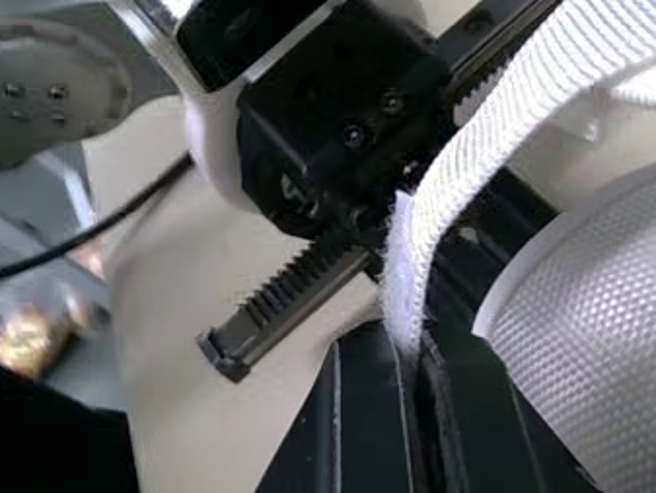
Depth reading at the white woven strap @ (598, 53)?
83 millimeters
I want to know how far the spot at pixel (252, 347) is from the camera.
177 millimeters
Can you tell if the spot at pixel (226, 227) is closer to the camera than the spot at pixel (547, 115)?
no
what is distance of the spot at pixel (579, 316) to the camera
98 millimeters
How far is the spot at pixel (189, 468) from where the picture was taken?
225 millimeters
